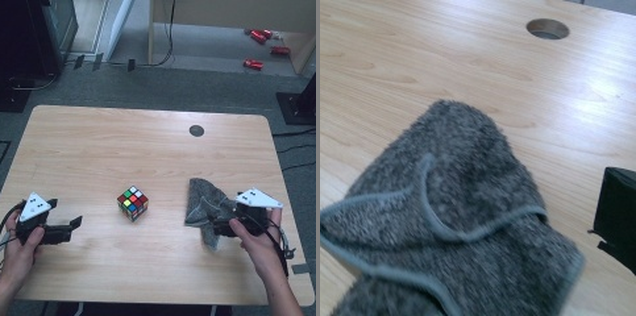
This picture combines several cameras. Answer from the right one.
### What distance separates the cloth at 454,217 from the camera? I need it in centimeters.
I'd say 15.0 cm.

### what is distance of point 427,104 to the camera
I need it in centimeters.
About 25.2 cm from the camera.

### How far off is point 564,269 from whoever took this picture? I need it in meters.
The depth is 0.154 m.

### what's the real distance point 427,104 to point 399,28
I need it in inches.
It comes to 5.5 in.

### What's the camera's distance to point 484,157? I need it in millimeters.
The camera is 177 mm from point 484,157.

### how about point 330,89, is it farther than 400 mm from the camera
nope

